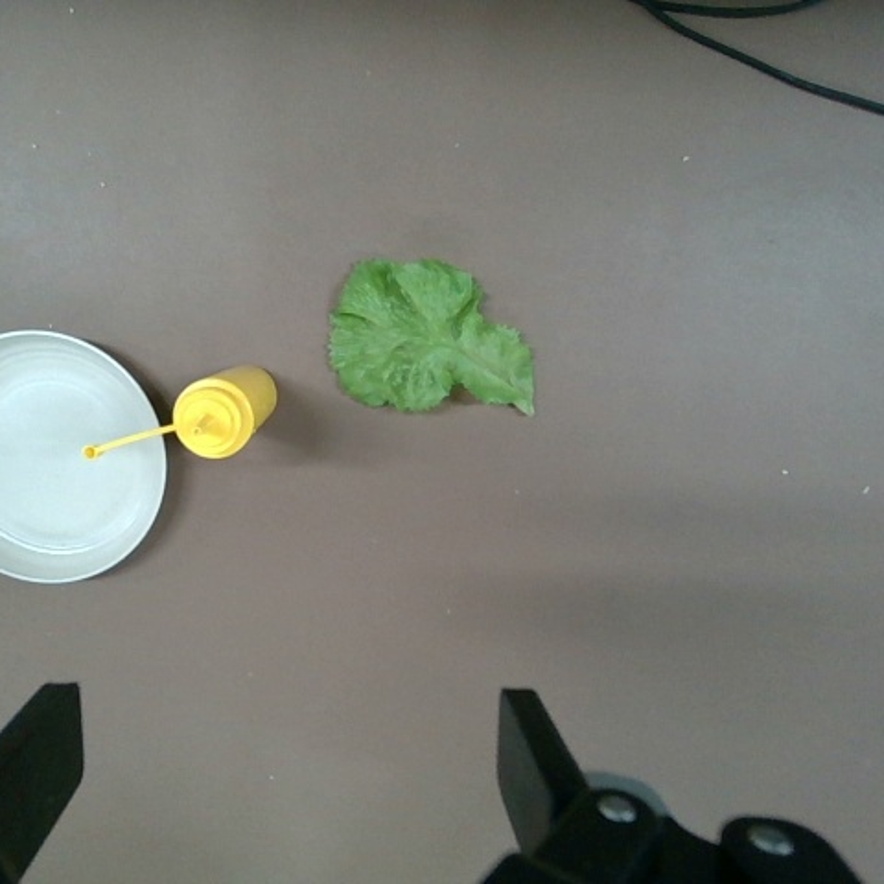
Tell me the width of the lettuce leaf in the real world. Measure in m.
0.145 metres, roughly.
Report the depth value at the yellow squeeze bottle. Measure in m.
Looks like 0.406 metres.
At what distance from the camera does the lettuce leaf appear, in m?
About 0.531 metres.
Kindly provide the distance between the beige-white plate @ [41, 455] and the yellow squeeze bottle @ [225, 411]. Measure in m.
Roughly 0.237 metres.
